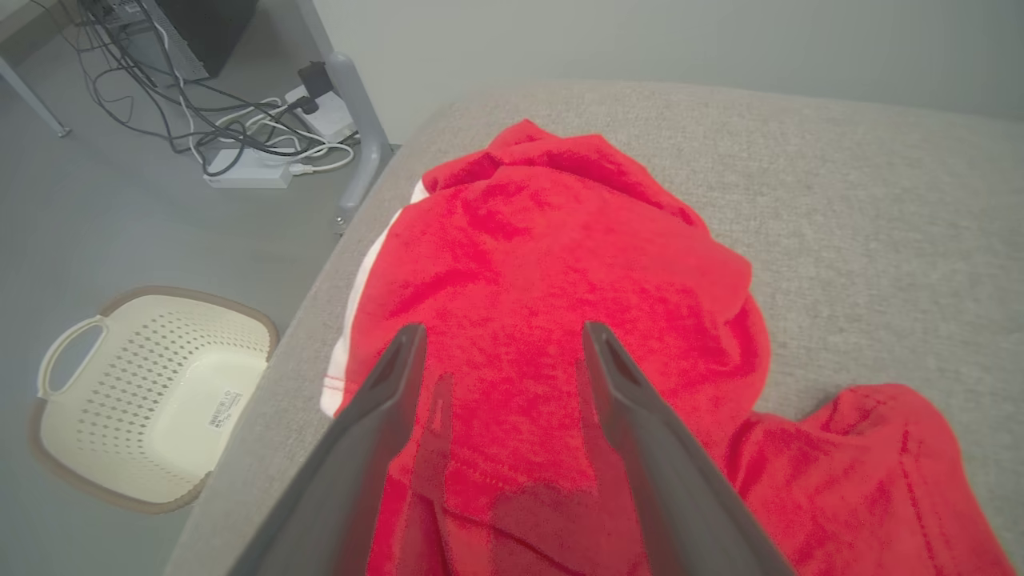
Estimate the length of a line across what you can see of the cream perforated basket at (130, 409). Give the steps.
True size ≈ 26.0 cm
Opposite edges: (92, 484), (190, 293)
Size in pixels = sqrt((190 - 92)^2 + (484 - 293)^2) = 215 px
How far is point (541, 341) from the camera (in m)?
0.130
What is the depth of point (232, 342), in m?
0.624
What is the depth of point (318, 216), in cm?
80.0
